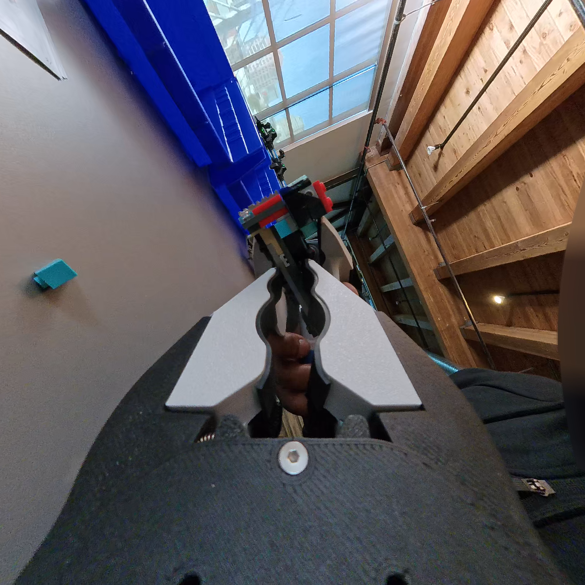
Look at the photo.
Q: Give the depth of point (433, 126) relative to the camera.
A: Depth: 12 feet.
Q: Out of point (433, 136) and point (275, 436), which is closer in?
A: That would be point (275, 436).
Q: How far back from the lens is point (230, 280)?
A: 1 foot or so.
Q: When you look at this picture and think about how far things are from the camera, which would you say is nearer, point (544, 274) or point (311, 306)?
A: Point (311, 306).
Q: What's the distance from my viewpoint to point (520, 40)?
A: Close to 7 feet.
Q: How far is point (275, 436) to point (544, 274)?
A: Looks like 13 feet.
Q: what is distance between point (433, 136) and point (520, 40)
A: It comes to 5 feet.
